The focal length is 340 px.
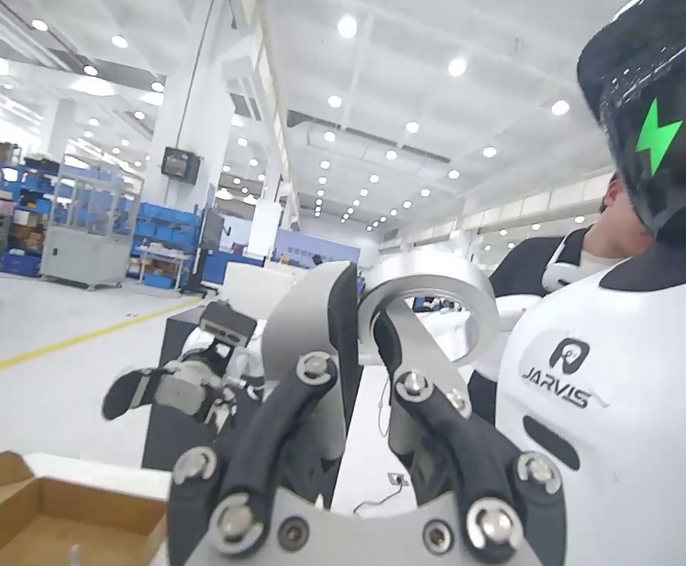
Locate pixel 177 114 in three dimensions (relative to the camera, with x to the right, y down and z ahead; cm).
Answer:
(-278.6, -282.0, 586.5)

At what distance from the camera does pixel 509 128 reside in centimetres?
595.7

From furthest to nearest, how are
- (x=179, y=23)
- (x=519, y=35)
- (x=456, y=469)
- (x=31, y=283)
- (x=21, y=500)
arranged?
(x=179, y=23) > (x=31, y=283) > (x=519, y=35) > (x=21, y=500) > (x=456, y=469)

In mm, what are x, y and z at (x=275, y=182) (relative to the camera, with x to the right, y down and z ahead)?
(-1544, -2299, 7978)

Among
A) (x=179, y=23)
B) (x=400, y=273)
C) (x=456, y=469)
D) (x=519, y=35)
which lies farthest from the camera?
(x=179, y=23)

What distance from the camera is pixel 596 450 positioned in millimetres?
220

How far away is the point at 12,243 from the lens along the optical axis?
5.456 metres

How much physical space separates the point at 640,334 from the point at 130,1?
24.970 feet

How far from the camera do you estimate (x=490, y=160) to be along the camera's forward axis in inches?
274.07

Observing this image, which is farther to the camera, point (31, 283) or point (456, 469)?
point (31, 283)

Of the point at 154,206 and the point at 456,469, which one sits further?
the point at 154,206

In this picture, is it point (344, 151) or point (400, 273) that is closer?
point (400, 273)

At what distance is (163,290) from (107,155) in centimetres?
294.2

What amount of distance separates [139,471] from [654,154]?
94.2 cm

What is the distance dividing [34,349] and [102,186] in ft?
12.968

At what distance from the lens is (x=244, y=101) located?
22.545ft

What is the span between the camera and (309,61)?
19.635 feet

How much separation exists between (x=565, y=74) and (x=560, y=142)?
1528 millimetres

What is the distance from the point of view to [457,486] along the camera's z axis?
6.5 cm

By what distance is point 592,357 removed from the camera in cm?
24.8

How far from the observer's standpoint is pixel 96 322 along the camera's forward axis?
396.8 cm

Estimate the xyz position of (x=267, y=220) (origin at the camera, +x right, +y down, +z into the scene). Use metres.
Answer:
(-1.691, -1.406, 7.827)

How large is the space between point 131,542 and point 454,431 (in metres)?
0.669
